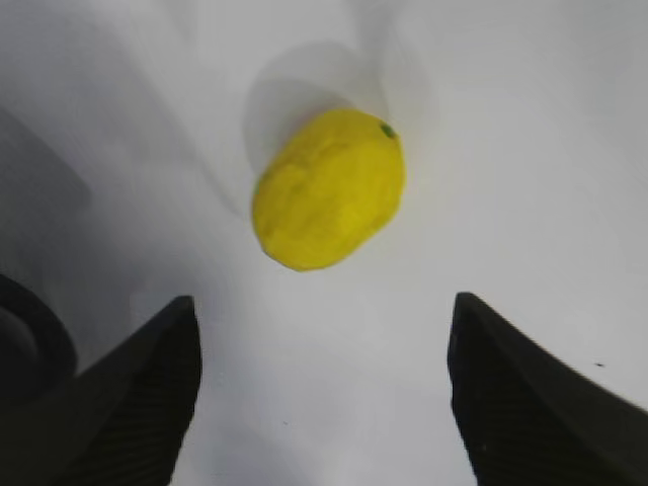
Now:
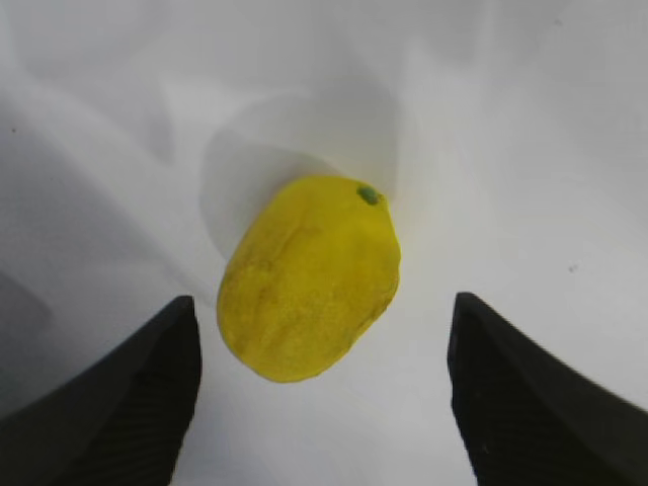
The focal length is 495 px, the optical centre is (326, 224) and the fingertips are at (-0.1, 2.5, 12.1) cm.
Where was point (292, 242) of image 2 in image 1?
[325, 151]
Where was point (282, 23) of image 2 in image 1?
out of view
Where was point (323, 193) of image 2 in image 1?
[353, 120]
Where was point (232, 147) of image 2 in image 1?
[276, 79]
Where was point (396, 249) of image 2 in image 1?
[402, 175]
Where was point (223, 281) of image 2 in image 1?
[261, 180]
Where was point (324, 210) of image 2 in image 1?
[353, 132]
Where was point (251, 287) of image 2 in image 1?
[286, 183]
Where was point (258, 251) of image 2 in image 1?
[297, 155]
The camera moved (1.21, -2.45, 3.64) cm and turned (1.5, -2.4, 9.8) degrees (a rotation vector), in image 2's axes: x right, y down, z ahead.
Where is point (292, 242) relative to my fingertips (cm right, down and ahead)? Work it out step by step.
In image 1: (325, 151)
Lens distortion: small
With the camera's turn undone = (325, 151) rotated by (-1.5, 2.4, -9.8) degrees = (334, 164)
Shift in y = 164 - 242 = -78 px
Pixels from centre = 164 - 224 = -60 px
Depth = (focal length * move down - pixels from centre * move ahead) / shift = (495 * (-2.45) - (-60) * 3.64) / (-78) = (-1212.75 - (-218.4)) / (-78) = -994.35 / (-78) = 12.7 cm
Right of the camera = (x - centre x) * depth / focal length = (292 - 326) * 12.7 / 495 = -0.9 cm
Down from the camera = (y - centre y) * depth / focal length = (242 - 224) * 12.7 / 495 = 0.5 cm
Offset = (right, down, depth) - fingertips = (-0.9, 0.5, 12.7) - (-0.1, 2.5, 12.1) = (-0.8, -2.0, 0.6) cm
Would closing now pinch that exact spot? maybe
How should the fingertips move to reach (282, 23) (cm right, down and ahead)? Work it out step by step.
In image 1: out of view, so can't triangulate
Depth by eye ~ 14.5 cm
Right of the camera = (x - centre x) * depth / focal length = (282 - 326) * 14.5 / 495 = -1.3 cm
Down from the camera = (y - centre y) * depth / focal length = (23 - 224) * 14.5 / 495 = -5.9 cm
Offset = (right, down, depth) - fingertips = (-1.3, -5.9, 14.5) - (-0.1, 2.5, 12.1) = (-1.2, -8.4, 2.4) cm
Would closing now pinch that exact spot? no
